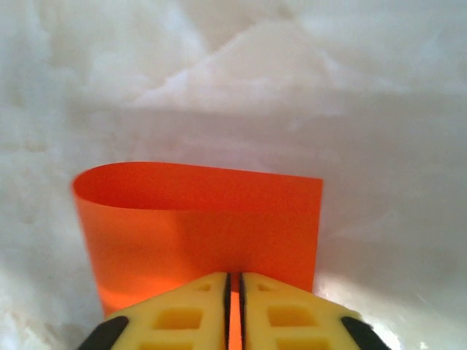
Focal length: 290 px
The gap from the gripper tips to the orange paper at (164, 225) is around 0.033 meters.
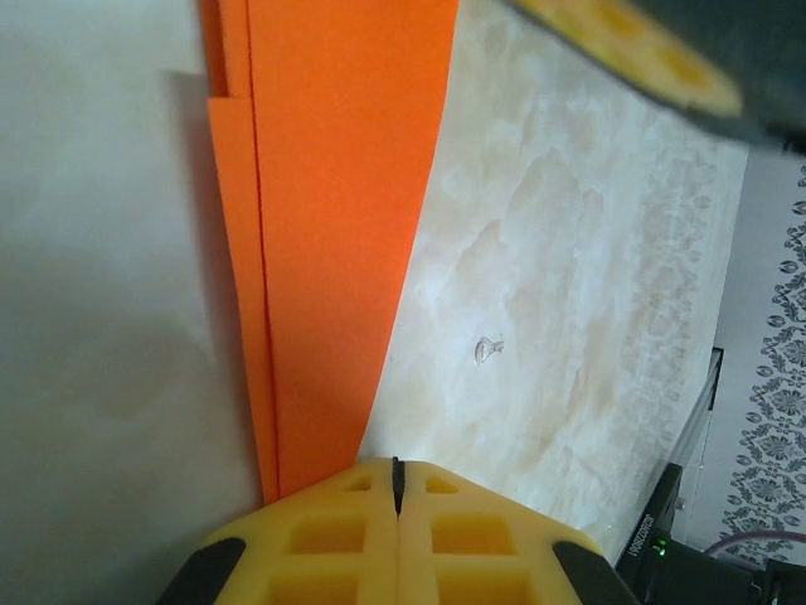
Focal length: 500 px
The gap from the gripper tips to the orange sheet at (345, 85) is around 0.070 meters.
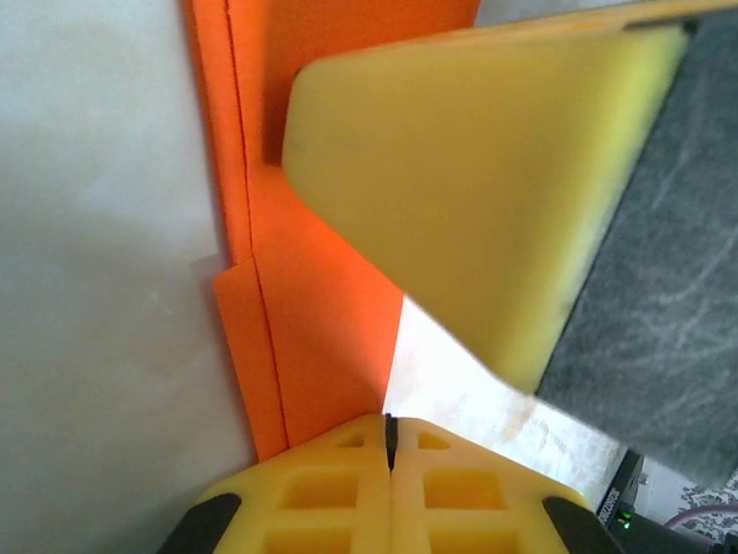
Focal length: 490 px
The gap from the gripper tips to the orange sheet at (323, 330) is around 0.031 meters.
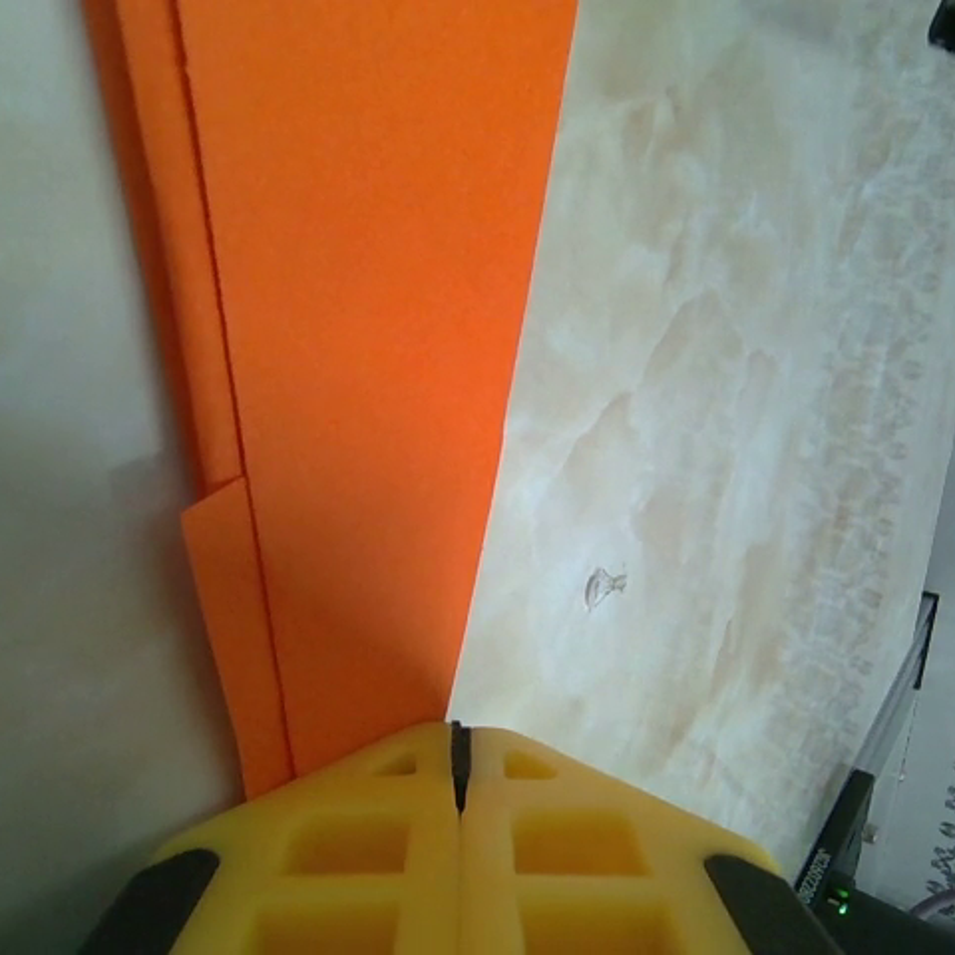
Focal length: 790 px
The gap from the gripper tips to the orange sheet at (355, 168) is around 0.068 meters.
